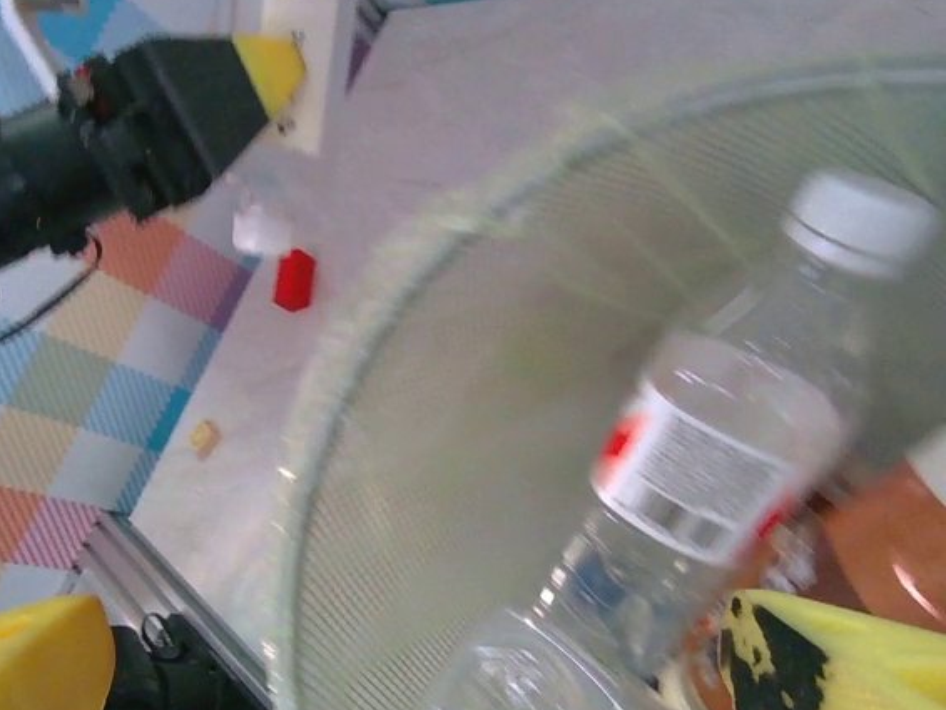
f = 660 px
Does the small red block at x=293, y=278 surpass 3 cm in width? Answer: yes
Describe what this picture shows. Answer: A clear plastic bottle with a white cap and a red and white label is in a round mesh bin with other items, with yellow-tipped grippers around it and a pale surface and colourful checkered cloth beyond.
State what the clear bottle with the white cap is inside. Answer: The bottle is inside a round mesh bin.
Say the depth of the small red block at x=293, y=278. Report lengths in centimetres. Answer: 70.0 cm
